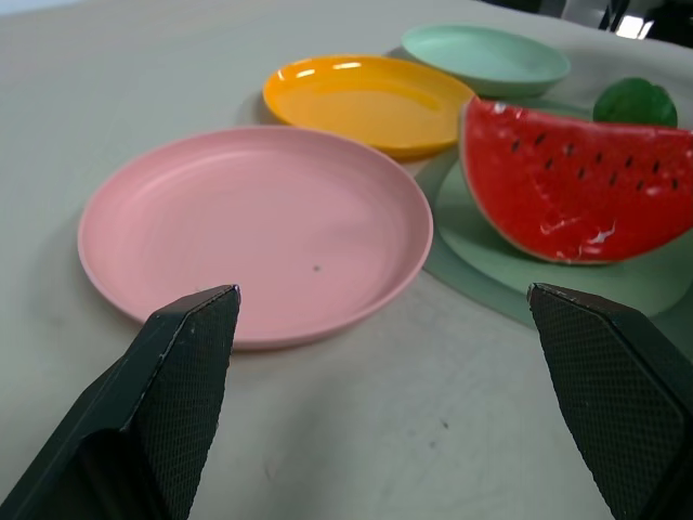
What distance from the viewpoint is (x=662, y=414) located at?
0.060m

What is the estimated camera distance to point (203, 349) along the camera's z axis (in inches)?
3.13

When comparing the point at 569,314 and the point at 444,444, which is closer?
the point at 569,314

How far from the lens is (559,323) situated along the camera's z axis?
3.48 inches

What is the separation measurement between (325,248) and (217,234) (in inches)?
2.46

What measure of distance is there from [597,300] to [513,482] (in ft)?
0.358

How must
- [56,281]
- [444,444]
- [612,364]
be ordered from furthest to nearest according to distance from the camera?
[56,281]
[444,444]
[612,364]

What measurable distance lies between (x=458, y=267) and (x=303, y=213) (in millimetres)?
98

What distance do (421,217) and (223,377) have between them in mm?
174

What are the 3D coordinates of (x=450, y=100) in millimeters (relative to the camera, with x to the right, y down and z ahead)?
(98, -153, 397)

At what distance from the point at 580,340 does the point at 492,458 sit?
0.353ft

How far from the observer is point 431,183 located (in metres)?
0.299

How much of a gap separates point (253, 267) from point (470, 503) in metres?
0.147

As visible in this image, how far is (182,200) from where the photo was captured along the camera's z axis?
26.1 centimetres

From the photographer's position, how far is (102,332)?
188 millimetres

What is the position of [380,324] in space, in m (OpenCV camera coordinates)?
(0.017, 0.030, 0.209)

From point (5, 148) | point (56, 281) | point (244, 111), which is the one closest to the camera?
point (56, 281)

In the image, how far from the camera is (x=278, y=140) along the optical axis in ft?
0.994

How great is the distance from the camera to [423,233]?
23.2 centimetres

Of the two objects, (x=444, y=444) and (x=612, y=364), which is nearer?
(x=612, y=364)

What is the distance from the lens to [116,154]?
29.8 cm

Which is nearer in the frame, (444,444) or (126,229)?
(444,444)

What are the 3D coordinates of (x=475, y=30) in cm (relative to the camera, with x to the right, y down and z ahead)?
(16.8, -30.2, 54.5)
